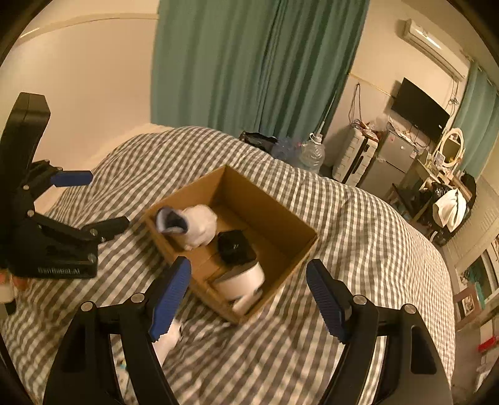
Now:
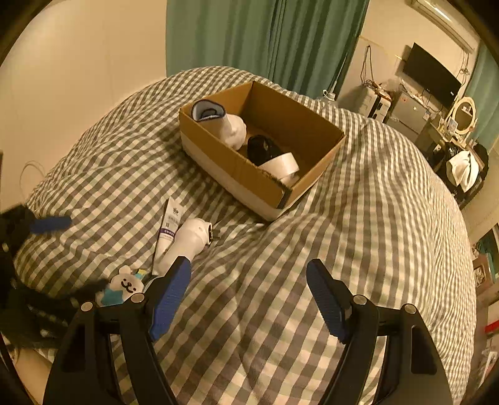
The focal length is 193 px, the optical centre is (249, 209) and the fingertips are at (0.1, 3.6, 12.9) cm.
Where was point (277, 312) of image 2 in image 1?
out of view
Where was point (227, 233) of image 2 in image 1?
[196, 332]
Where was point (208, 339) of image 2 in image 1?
out of view
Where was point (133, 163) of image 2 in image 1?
[106, 265]
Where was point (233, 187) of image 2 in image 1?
[200, 294]
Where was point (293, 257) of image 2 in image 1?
[245, 375]
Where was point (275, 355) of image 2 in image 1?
out of view
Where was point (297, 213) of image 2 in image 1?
[261, 317]
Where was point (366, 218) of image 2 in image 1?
[322, 336]
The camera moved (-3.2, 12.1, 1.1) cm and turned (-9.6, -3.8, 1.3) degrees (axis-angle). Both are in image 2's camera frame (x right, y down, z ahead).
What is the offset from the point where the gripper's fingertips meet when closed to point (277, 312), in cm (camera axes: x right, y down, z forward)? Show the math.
In image 1: out of view, so can't triangulate
Depth by eye ~ 13.6 cm
Right of the camera ~ 2.2 cm
Down from the camera ~ 8.2 cm
From the fingertips = (right, down, depth) - fingertips = (2.2, 8.2, 13.6) - (0.1, 3.6, 12.9) = (2.1, 4.6, 0.7) cm
Would the fingertips close on that exact spot? no
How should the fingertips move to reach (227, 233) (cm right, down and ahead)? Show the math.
In image 1: (196, 332)
Lens distortion: too large to triangulate
Depth by eye ~ 28.0 cm
Right of the camera = (x - centre x) * depth / focal length = (227 - 249) * 28.0 / 193 = -3.2 cm
Down from the camera = (y - centre y) * depth / focal length = (233 - 209) * 28.0 / 193 = 3.5 cm
From the fingertips = (right, down, depth) - fingertips = (-3.2, 3.5, 28.0) - (0.1, 3.6, 12.9) = (-3.3, -0.1, 15.1) cm
Would the fingertips close on that exact spot? no
